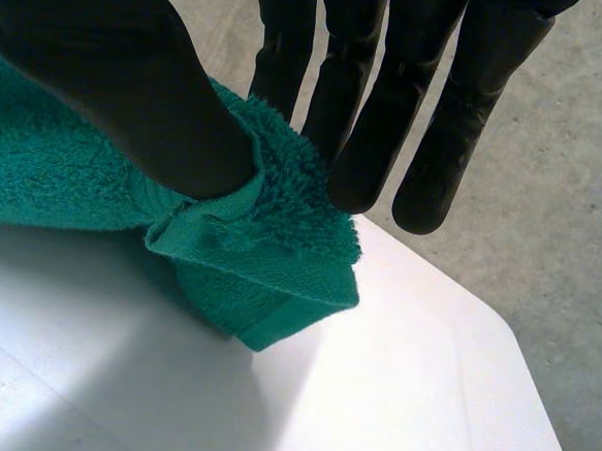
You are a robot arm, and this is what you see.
nearest pick (the surface at x=273, y=421, the surface at x=583, y=38): The surface at x=273, y=421.
nearest pick (the surface at x=191, y=6, the surface at x=550, y=90): The surface at x=550, y=90.
nearest pick (the surface at x=589, y=210, the surface at x=336, y=388): The surface at x=336, y=388.
depth to the surface at x=600, y=163: 57 centimetres.
the surface at x=600, y=163–the surface at x=589, y=210 distance: 7 centimetres.
